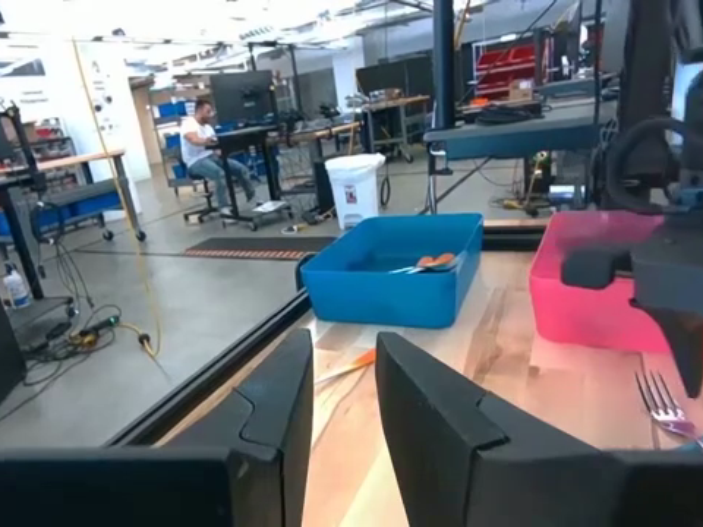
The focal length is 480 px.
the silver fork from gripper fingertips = 363 millimeters
